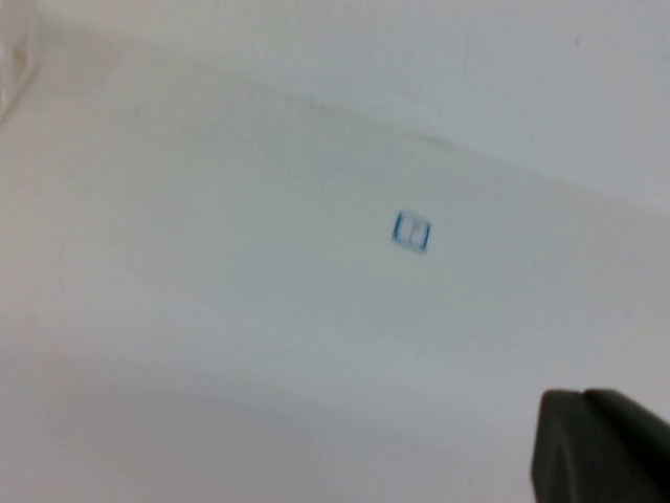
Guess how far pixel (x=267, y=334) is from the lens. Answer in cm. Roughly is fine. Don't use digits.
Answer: Thirty-six centimetres
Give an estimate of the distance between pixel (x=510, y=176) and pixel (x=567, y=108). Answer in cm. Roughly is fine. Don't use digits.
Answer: Eight centimetres
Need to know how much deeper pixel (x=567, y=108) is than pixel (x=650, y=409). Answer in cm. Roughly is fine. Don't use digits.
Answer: Seventeen centimetres
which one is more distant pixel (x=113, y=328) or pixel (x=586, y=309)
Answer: Pixel (x=586, y=309)
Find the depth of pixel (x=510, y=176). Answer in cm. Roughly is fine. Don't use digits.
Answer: Sixty centimetres
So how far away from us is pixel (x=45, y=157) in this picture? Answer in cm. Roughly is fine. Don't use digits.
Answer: Forty-two centimetres
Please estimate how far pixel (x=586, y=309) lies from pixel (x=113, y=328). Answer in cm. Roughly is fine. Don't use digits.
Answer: Thirty-three centimetres
